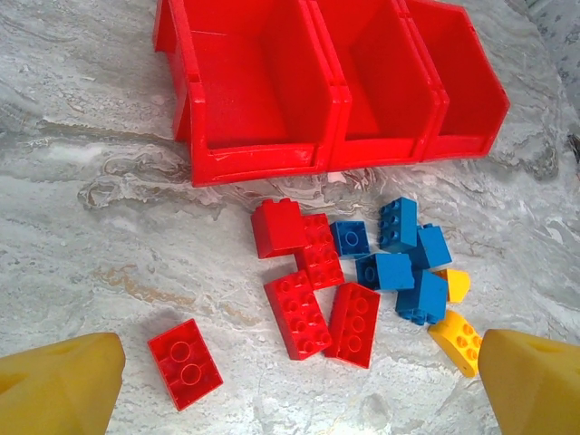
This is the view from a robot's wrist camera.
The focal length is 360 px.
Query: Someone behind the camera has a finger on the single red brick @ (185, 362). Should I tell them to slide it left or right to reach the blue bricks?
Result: Right.
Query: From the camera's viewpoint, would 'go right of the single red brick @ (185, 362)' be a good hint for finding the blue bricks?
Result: Yes.
